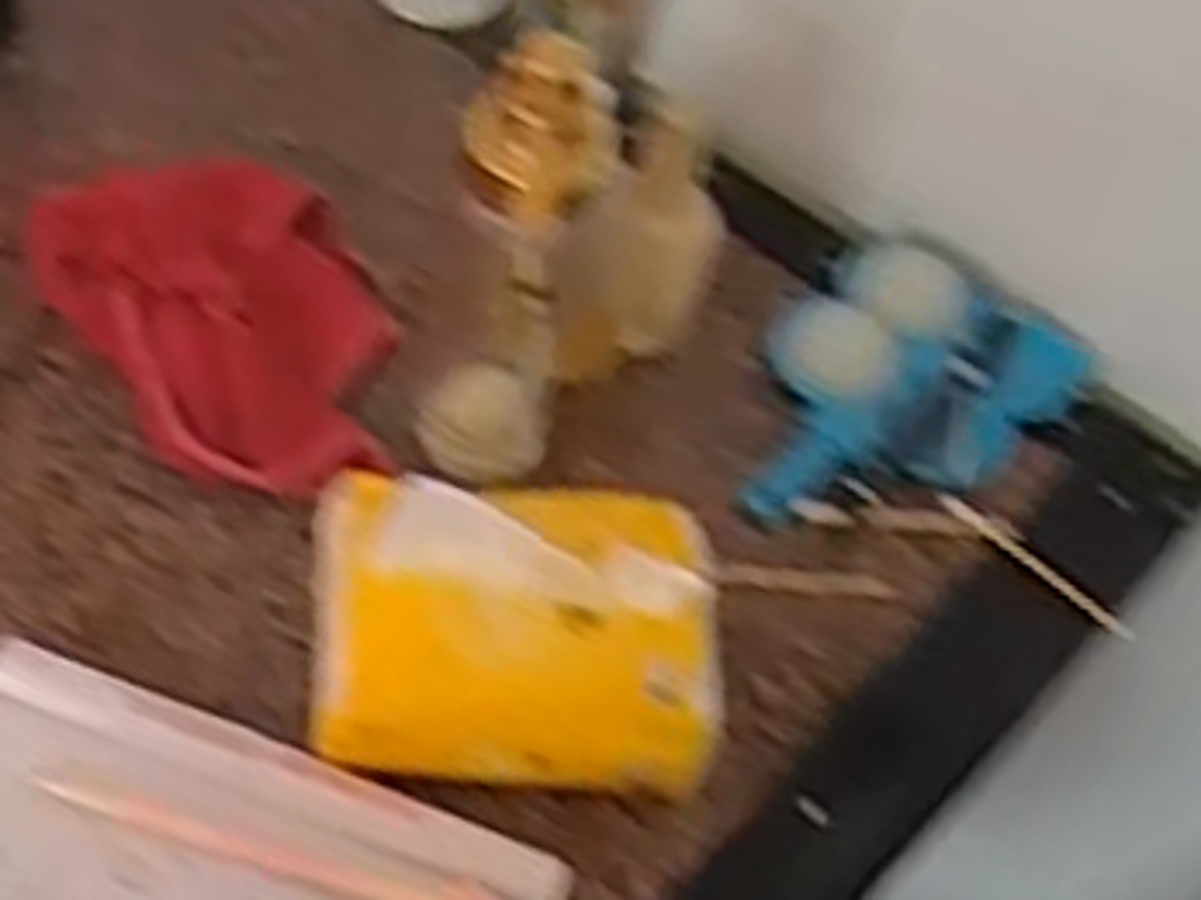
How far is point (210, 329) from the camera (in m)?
0.700
